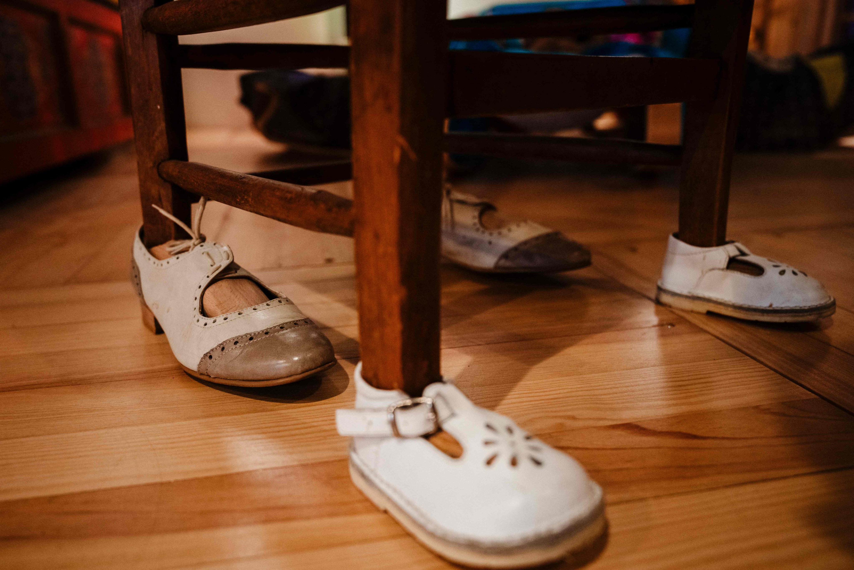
Next: the white t-strap sandal located at (x=740, y=284) or the white leather upper located at (x=471, y=481), which is closer to the camera?

the white leather upper

Would the white leather upper located at (x=471, y=481) make it through a 30mm-wide passage?

no

Need to know how long the white t-strap sandal located at (x=740, y=284) is before moving on. Answer in mm. No need to be exact.

143mm

Which has the larger distance to the camera, the shoe buckle or the white and grey shoe located at (x=229, y=334)?

the white and grey shoe

